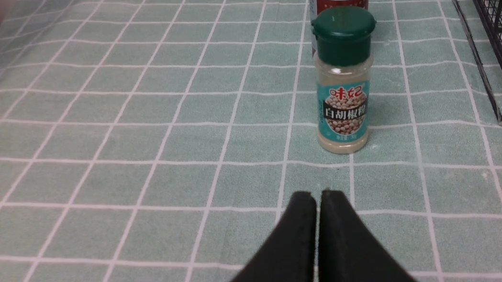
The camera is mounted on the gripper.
Question: For a grab at the centre of this view, which way should the robot correct to get the shaker jar, left or right?
Answer: Right

Question: Suppose you stand behind the camera facing the same way. Which shoulder, left or right, is the shaker jar farther from?
Answer: Left

